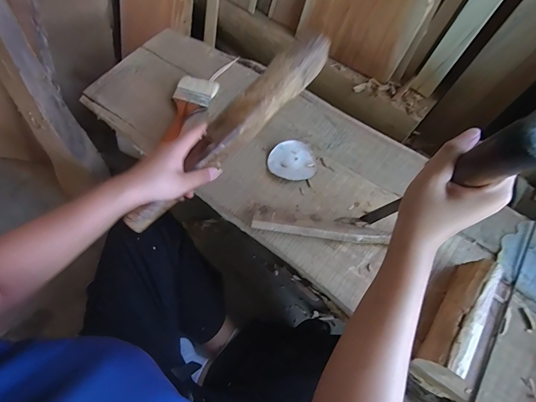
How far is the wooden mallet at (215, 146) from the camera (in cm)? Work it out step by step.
Edge pixels: (326, 36), (133, 231)
Actual size ~ 38.8 cm
Size in the image = sqrt((326 - 133)**2 + (231 - 36)**2) = 274 px
Focal length ~ 320 px
Distance from the camera = focal length * actual size / size in the image = 320 * 38.8 / 274 = 45.3 cm
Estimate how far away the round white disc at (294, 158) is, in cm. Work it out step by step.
Edge pixels: (266, 161), (315, 161)
Actual size ~ 8.8 cm
Size in the image = 315 - 266 = 49 px
Distance from the camera = focal length * actual size / size in the image = 320 * 8.8 / 49 = 57.5 cm
